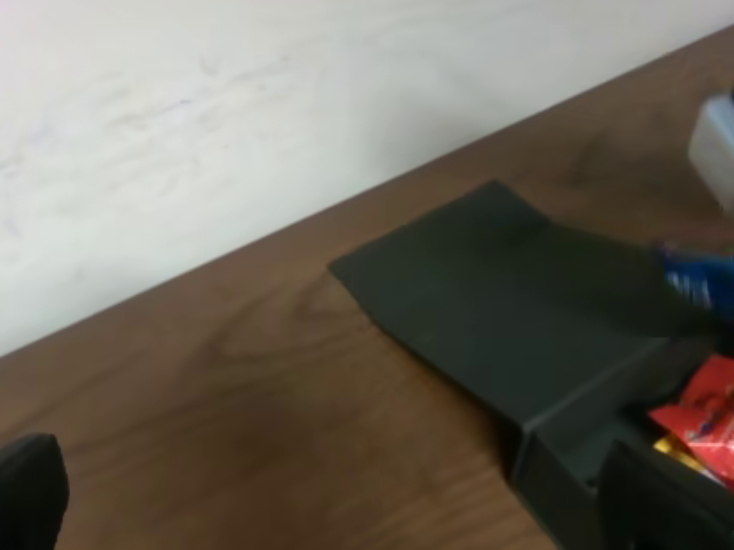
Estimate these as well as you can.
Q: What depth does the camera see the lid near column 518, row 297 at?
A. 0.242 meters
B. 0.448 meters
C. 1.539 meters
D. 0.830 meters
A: B
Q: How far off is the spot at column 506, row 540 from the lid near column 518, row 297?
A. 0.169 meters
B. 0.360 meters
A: A
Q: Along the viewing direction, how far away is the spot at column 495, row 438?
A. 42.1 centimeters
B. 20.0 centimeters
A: A
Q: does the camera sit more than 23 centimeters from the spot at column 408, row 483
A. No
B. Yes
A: B
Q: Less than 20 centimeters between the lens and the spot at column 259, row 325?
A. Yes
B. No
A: B
